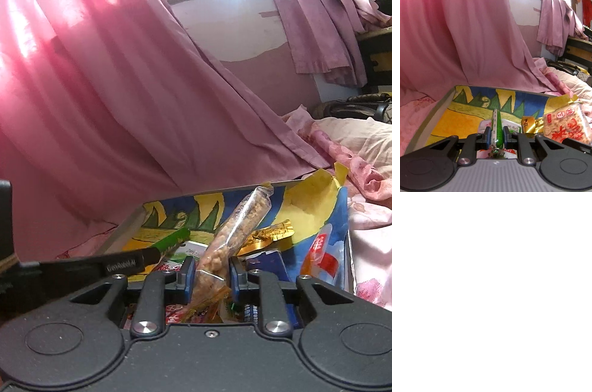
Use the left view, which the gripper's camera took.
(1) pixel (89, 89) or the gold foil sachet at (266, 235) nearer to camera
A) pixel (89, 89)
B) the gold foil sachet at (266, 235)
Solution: B
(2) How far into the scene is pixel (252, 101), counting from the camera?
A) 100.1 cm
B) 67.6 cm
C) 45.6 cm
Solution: C
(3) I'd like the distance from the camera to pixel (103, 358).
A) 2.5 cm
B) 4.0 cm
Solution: B
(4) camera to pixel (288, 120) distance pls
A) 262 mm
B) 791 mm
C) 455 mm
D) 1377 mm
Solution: C
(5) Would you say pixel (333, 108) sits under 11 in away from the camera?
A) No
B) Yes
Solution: A
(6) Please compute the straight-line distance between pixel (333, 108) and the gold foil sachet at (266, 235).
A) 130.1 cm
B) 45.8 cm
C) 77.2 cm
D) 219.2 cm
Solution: B
